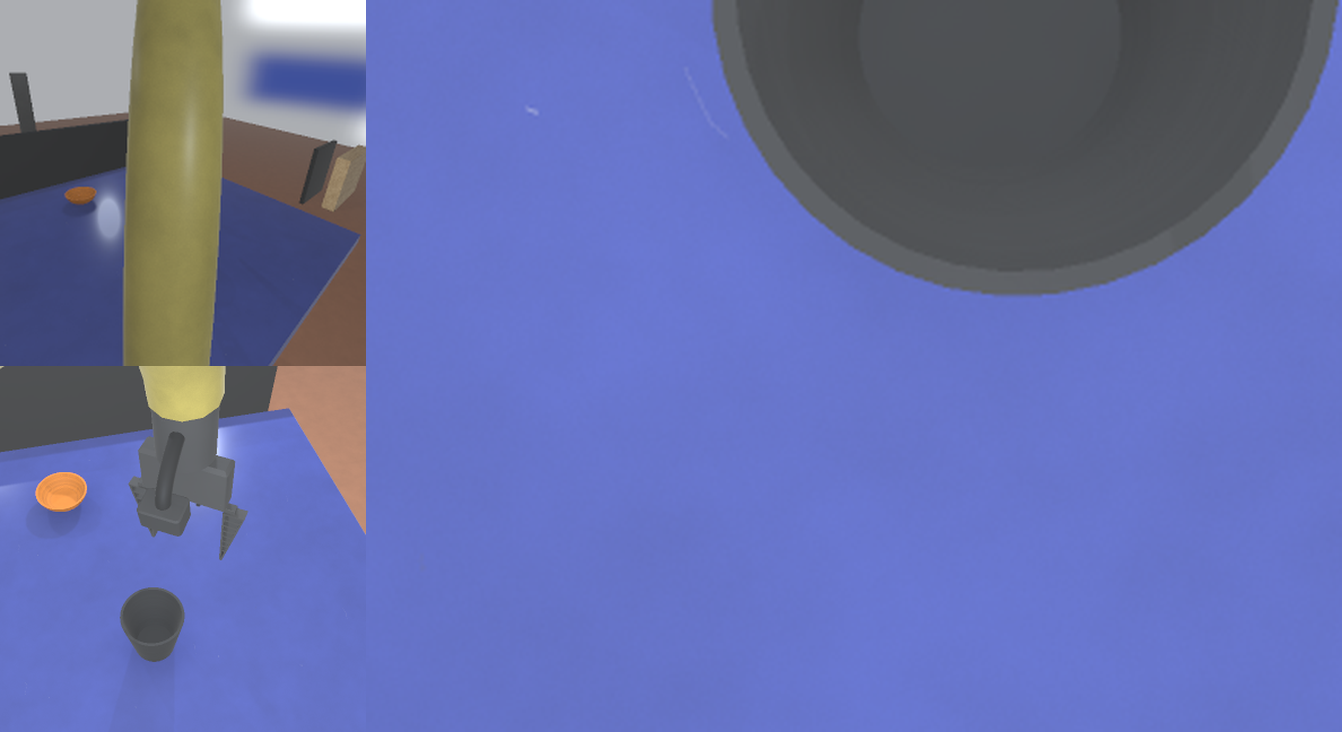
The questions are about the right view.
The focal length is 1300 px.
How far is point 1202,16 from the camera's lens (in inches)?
7.30

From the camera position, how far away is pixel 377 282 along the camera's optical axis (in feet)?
0.798

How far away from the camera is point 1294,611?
0.803 feet

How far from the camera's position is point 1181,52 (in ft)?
0.636

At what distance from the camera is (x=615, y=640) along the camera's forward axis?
0.829 ft

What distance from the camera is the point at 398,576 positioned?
253 mm

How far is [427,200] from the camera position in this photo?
240 millimetres

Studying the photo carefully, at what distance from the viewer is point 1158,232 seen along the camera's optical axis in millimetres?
157

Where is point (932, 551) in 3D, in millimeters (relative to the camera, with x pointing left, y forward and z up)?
(-15, 246, -35)

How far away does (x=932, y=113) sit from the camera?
0.750ft
